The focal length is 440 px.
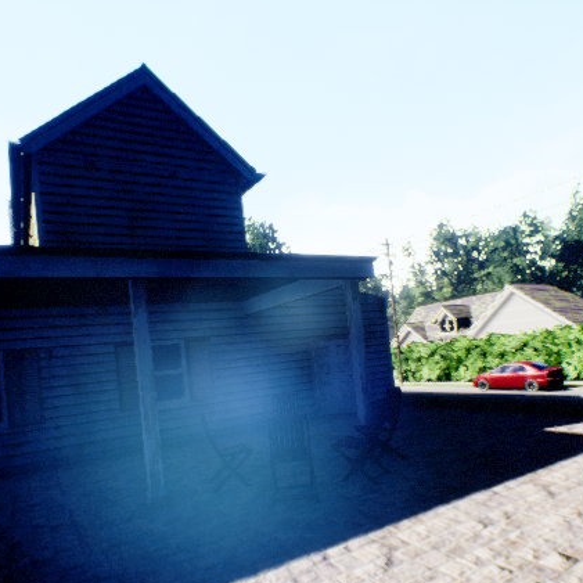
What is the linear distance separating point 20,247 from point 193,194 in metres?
7.29

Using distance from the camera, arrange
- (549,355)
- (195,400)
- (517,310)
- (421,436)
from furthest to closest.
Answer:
(517,310) → (549,355) → (195,400) → (421,436)

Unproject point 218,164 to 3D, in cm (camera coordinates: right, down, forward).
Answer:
(-207, -344, 1269)

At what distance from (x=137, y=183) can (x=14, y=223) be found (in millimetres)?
5190

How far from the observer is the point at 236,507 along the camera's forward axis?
535 centimetres

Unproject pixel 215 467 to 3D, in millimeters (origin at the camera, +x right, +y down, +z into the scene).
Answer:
(-1388, 3185, 7606)

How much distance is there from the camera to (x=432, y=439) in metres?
8.31

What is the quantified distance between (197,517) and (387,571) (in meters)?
2.60

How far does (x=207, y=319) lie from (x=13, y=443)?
207 inches

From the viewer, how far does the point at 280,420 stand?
5.42 m

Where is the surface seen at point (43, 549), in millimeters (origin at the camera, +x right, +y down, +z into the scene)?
(-2765, 2860, 4474)

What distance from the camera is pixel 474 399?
11919 millimetres

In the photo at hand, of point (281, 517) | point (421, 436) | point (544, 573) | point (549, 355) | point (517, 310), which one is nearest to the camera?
point (544, 573)

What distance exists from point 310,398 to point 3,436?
309 inches

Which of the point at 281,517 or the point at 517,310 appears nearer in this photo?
the point at 281,517

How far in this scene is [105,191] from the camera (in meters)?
10.9

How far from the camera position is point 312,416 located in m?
12.8

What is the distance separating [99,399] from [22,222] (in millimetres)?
7255

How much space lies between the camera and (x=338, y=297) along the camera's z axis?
1409cm

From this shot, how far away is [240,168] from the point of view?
40.8 ft

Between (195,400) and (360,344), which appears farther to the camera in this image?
(195,400)

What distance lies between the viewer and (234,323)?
12044mm
